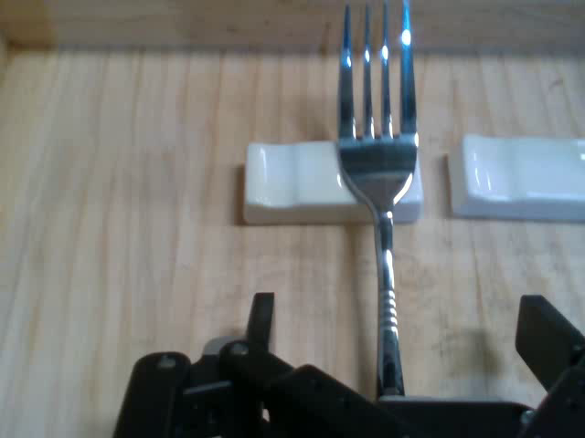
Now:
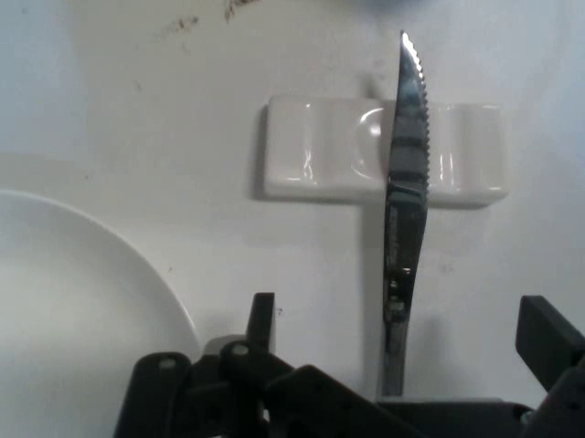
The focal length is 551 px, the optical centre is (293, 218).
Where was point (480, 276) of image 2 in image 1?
out of view
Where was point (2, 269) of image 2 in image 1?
out of view
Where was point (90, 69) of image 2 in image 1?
out of view
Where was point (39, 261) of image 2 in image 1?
out of view
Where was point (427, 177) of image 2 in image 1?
out of view
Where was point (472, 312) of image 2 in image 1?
out of view
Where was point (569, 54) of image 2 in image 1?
out of view
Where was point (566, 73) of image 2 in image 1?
out of view
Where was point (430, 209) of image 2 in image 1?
out of view
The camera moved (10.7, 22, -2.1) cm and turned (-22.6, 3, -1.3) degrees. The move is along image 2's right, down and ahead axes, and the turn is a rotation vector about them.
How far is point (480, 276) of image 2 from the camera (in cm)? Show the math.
In image 1: out of view, so can't triangulate
Depth ≈ 23.9 cm
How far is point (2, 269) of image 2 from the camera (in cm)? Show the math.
In image 1: out of view, so can't triangulate
Depth ≈ 22.2 cm
